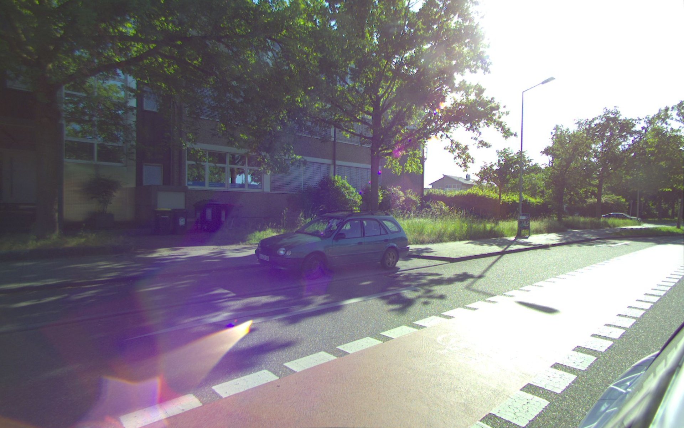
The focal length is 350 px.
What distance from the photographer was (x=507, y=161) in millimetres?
23809

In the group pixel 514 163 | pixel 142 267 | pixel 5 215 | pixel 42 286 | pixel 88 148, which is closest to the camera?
pixel 42 286

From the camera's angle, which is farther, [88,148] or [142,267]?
[88,148]

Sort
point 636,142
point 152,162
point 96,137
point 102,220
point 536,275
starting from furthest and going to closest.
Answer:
point 636,142
point 152,162
point 96,137
point 102,220
point 536,275

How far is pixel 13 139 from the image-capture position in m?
14.7

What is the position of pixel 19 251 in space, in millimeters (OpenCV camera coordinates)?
(-7143, 893, 7939)

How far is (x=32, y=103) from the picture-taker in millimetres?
8772

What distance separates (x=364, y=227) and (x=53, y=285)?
6276mm

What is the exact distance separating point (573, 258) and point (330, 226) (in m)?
8.15

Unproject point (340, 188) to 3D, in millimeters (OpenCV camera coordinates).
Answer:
(149, -1031, 17981)

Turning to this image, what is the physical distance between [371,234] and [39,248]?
26.2 ft

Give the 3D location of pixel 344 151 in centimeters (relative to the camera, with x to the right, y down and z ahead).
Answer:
(54, -411, 2601)

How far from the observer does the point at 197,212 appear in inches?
699

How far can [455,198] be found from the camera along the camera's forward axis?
29.2 metres

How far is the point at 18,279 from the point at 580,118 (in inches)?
1960

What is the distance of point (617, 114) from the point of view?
37.2 m

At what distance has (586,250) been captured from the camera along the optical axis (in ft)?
46.0

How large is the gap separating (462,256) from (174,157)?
49.1ft

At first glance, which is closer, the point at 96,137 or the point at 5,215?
the point at 5,215

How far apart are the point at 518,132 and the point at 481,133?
189 centimetres

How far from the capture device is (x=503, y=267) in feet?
31.3

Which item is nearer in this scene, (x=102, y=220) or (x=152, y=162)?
(x=102, y=220)

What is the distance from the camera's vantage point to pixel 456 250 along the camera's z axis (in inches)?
488
